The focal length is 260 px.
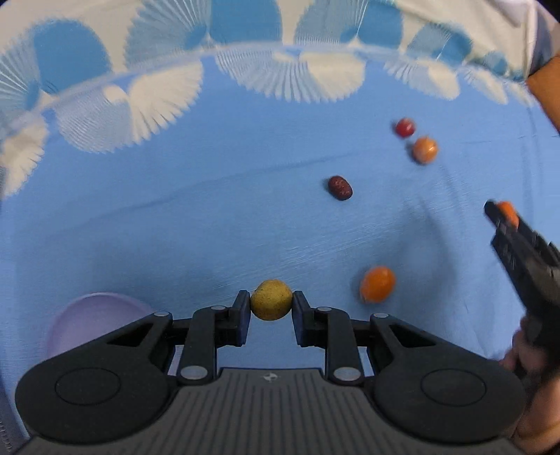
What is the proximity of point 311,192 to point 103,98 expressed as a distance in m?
0.386

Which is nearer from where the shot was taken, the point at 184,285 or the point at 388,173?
the point at 184,285

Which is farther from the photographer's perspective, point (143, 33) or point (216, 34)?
point (216, 34)

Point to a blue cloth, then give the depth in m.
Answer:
(209, 227), 0.290 m

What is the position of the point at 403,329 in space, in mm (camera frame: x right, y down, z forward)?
(49, 36, 83)

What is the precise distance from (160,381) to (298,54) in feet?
1.720

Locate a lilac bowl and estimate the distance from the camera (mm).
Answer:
[91,323], 227 mm

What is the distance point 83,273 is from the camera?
25.7 cm

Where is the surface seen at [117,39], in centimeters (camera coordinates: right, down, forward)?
(-25.2, -31.5, 27.4)

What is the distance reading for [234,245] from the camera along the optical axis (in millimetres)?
285

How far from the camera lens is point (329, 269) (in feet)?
0.923

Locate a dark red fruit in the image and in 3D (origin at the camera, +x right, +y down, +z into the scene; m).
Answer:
(340,187), at (0.082, -0.055, 0.302)

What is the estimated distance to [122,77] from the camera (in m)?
0.335

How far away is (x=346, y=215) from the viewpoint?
30.6cm

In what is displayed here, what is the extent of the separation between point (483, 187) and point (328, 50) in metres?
0.399

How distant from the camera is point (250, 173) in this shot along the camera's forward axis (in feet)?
1.038

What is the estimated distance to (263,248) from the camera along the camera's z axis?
0.285 m

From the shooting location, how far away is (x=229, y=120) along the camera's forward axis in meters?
0.344

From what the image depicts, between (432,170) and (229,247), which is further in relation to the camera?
(432,170)

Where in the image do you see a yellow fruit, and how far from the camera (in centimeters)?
(271, 303), 13.5 centimeters

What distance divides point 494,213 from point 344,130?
23.9 cm
